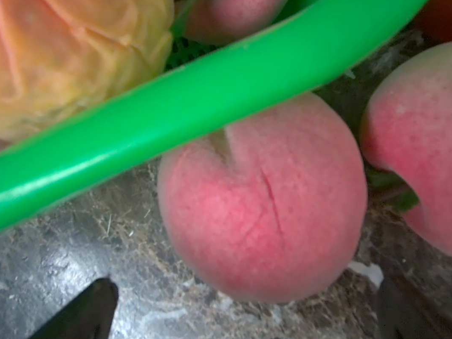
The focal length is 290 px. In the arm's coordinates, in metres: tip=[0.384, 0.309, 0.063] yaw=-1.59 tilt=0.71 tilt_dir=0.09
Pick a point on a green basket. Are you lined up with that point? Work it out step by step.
Green basket: at (151, 123)
Going straight down, the gripper lands at: (258, 262)
Offset right in the picture ≈ -0.016 m
Offset up in the picture ≈ 0.041 m
Picture right, in the arm's axes = (cos(yaw), sin(yaw)) = (cos(-1.59), sin(-1.59)) = (-0.019, -1.000)
Picture up, in the arm's axes = (-sin(yaw), cos(yaw)) = (1.000, -0.019)
Move = offset right · picture right + offset up · picture up = -0.016 · (-0.019, -1.000) + 0.041 · (1.000, -0.019) = (0.041, 0.015) m
New position = tip + move = (0.384, 0.309) + (0.041, 0.015) = (0.425, 0.324) m
Distance to move = √(0.041² + 0.015²) = 0.044 m
Lined up (within 0.02 m)? 0.044 ≥ 0.02, so no
